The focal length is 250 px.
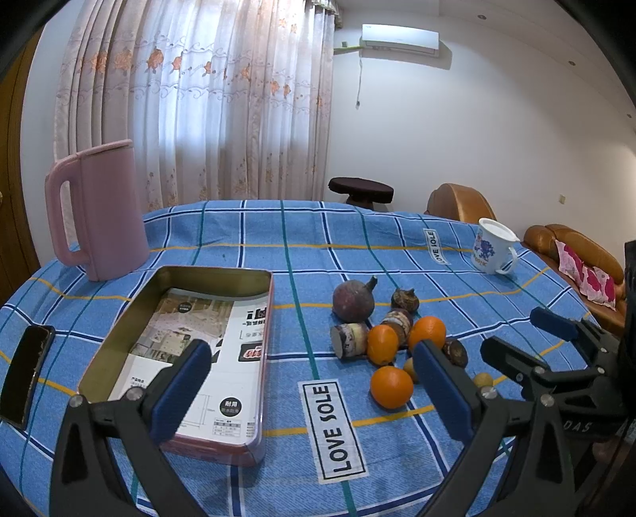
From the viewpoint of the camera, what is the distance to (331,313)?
0.942 feet

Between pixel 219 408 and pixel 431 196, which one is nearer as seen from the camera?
pixel 219 408

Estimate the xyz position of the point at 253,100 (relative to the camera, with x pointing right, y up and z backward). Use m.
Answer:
(-0.362, 1.072, -1.207)

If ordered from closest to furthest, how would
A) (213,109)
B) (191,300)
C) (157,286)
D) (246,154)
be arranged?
(157,286) < (191,300) < (213,109) < (246,154)

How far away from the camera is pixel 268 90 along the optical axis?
1.271m

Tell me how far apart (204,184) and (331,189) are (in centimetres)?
121.1

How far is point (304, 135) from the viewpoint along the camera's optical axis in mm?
1899

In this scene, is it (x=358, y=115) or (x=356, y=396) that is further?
(x=358, y=115)

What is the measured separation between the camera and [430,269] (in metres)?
0.406

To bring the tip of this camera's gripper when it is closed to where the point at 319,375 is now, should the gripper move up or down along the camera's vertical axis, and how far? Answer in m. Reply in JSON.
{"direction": "down", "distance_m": 0.060}

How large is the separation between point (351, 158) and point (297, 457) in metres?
2.647

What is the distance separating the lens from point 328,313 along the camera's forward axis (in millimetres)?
287

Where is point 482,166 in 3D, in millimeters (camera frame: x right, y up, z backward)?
(1793, 1105, -1894)

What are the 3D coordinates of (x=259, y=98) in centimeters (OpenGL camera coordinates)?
(-32.7, 110.7, -123.2)

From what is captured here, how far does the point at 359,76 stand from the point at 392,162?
103.4 cm

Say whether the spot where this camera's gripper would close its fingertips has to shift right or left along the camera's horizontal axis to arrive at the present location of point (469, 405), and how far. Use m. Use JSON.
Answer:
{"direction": "right", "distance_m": 0.051}

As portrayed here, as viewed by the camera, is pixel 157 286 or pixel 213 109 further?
pixel 213 109

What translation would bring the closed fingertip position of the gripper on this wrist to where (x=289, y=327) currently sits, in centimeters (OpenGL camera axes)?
(-2.3, -2.6, -13.2)

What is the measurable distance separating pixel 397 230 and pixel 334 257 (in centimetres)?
15.6

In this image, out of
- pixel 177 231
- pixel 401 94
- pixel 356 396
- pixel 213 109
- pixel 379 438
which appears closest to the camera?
pixel 379 438

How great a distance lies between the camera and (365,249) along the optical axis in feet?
1.443

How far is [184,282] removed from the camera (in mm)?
277

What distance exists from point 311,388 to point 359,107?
8.774ft

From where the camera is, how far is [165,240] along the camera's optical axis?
40.4 centimetres

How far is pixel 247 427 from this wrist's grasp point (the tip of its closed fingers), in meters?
0.102

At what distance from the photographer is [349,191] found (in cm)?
201.1

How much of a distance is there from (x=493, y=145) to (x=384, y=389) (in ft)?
9.206
